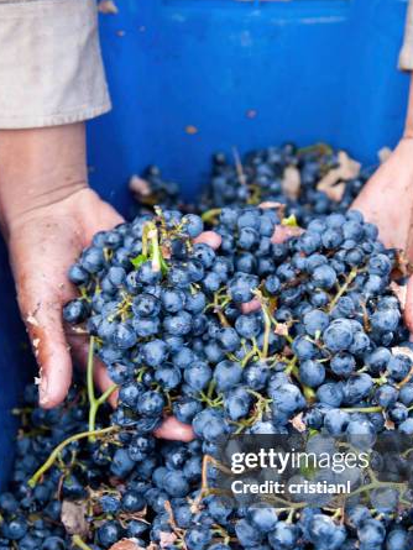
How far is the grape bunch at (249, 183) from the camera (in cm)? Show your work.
Edges: (129, 181), (365, 181)
Physical span ~ 20.7 cm
Span in pixels = 365 - 129 = 236 px
Focal length ~ 700 px
Depth = focal length * physical span / span in pixels = 700 * 20.7 / 236 = 61.4 cm
